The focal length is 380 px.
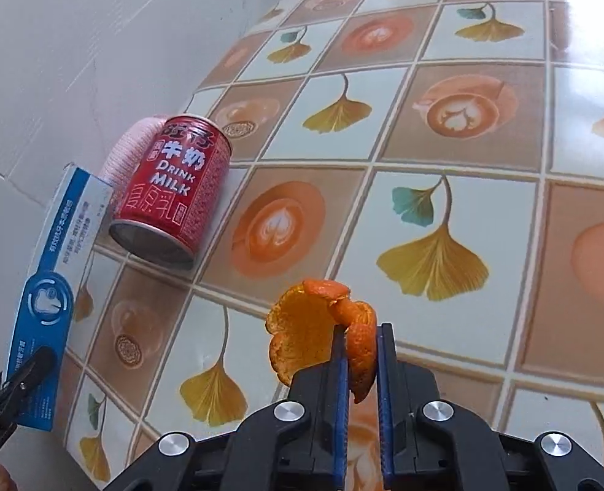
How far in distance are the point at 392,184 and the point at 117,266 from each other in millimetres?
237

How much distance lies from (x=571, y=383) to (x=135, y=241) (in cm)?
25.0

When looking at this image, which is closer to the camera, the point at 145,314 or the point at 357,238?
the point at 357,238

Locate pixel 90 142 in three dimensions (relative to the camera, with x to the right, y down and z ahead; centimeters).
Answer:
(-24.2, -11.2, 36.5)

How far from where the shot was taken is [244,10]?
0.47 m

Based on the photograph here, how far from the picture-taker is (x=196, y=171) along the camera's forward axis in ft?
0.77

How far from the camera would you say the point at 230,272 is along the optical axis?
22.3 centimetres

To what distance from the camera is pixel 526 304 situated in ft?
0.42

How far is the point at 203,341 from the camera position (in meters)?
0.21

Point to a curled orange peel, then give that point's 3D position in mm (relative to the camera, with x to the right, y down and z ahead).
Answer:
(321, 328), at (6, 27, 121)

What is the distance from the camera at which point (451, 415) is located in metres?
0.07

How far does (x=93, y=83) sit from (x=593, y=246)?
1.502 ft

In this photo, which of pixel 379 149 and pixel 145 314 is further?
pixel 145 314

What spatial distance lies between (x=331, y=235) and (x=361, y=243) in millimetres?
19

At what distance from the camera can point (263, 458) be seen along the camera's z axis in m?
0.06

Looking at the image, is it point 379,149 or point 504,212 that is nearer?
point 504,212

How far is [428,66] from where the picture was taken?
226 mm

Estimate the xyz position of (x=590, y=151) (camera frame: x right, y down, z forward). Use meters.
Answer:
(0.137, -0.047, 0.140)
